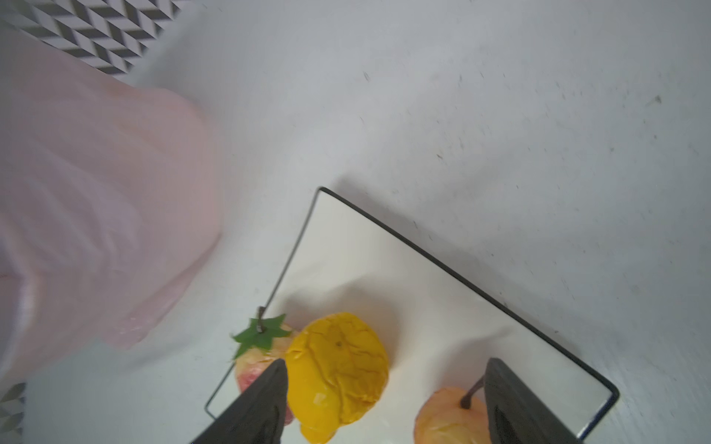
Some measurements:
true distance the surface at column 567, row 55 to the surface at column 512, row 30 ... 39 millimeters
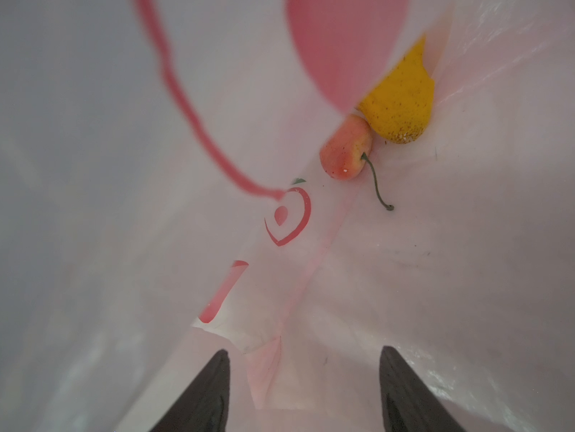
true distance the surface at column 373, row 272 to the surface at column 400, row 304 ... 22 millimeters
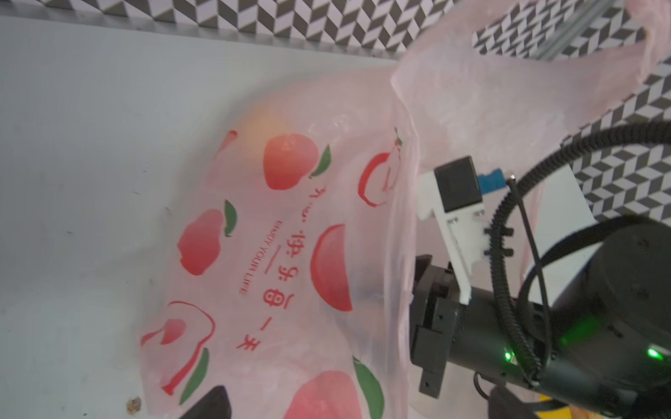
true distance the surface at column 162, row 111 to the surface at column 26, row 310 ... 218 millimeters
